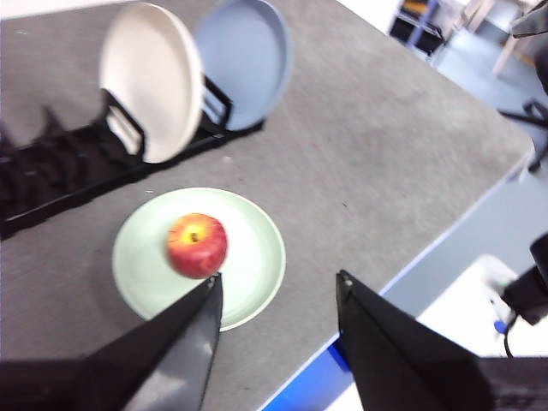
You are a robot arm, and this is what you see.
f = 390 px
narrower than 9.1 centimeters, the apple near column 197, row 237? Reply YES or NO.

YES.

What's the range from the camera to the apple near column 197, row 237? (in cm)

43.1 centimeters.

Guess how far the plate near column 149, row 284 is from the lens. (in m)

0.449 meters.

